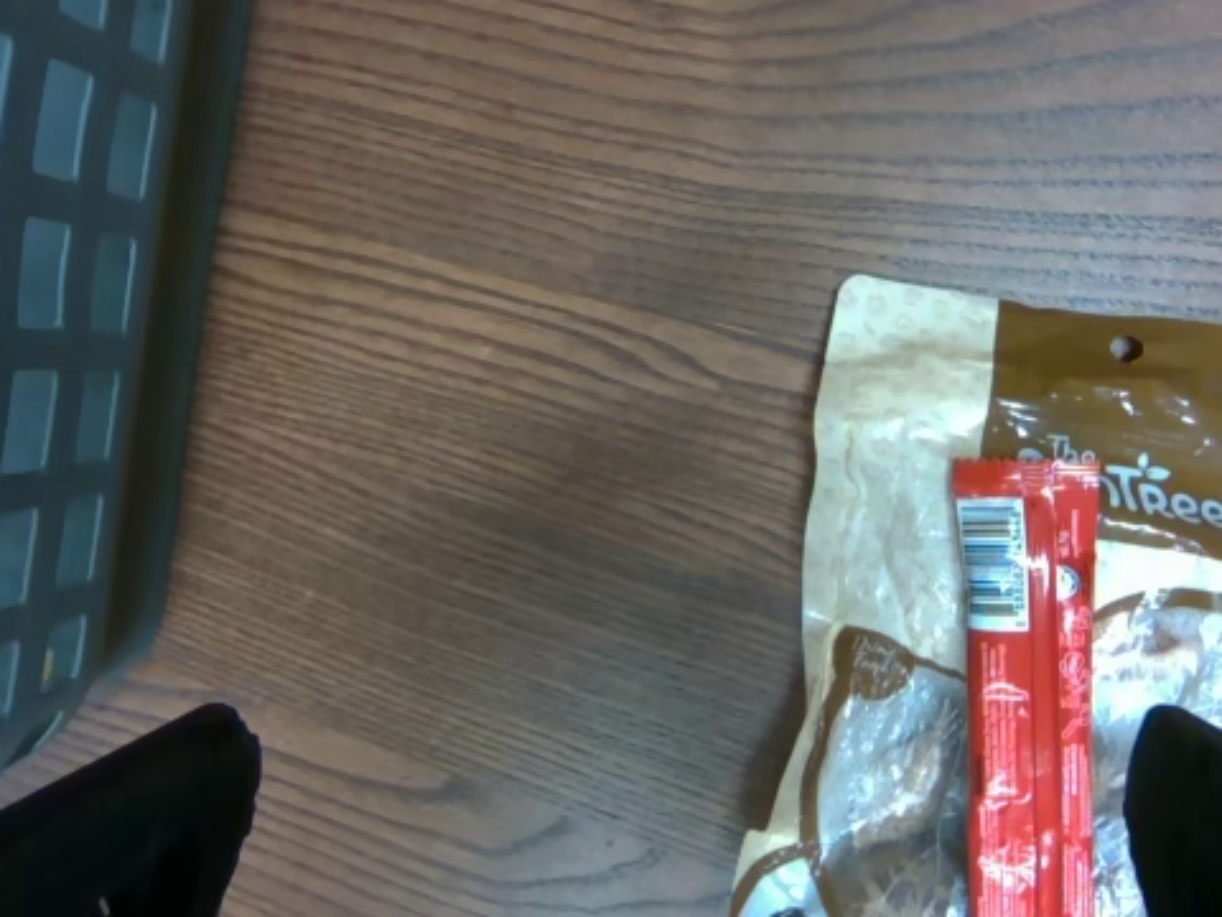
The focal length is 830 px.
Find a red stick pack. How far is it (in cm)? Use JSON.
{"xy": [1027, 500], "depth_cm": 20.3}
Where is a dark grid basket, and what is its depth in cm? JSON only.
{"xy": [44, 103], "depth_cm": 18.6}
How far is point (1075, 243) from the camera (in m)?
0.228
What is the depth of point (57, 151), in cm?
19.2
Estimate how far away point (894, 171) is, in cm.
23.5
